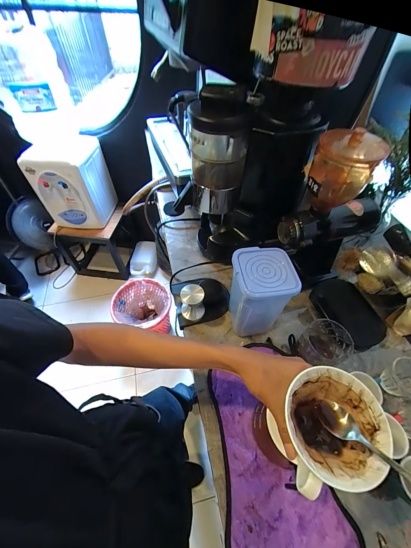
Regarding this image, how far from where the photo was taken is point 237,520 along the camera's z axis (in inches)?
13.75

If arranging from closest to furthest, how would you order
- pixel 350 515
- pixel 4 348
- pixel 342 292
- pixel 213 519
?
pixel 4 348 < pixel 350 515 < pixel 342 292 < pixel 213 519

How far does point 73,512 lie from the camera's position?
0.212 m

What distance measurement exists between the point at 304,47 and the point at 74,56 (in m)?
2.392

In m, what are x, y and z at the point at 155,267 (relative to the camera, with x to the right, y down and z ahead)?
(-0.381, -0.049, 1.730)

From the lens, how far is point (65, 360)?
343mm

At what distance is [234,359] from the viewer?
12.19 inches

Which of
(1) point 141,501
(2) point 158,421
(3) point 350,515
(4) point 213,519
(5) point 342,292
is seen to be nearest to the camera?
(1) point 141,501

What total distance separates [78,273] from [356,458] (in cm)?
190.7

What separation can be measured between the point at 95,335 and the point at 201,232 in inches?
17.65

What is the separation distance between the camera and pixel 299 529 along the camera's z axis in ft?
1.124

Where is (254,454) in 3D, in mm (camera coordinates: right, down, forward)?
(84, 308, 391)

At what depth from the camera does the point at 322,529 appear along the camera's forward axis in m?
0.345

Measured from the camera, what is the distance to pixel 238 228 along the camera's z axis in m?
0.602

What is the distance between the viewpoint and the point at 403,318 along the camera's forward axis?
1.776ft

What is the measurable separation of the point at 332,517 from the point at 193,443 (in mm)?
947

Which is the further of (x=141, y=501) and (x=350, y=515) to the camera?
(x=350, y=515)

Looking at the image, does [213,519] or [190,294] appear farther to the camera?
[213,519]

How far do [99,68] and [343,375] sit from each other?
266.4 centimetres

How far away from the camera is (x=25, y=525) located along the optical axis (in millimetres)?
178

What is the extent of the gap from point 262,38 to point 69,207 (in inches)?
51.40

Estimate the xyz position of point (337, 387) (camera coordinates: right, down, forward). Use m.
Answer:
(0.166, 0.142, 0.288)

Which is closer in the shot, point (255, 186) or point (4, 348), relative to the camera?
point (4, 348)
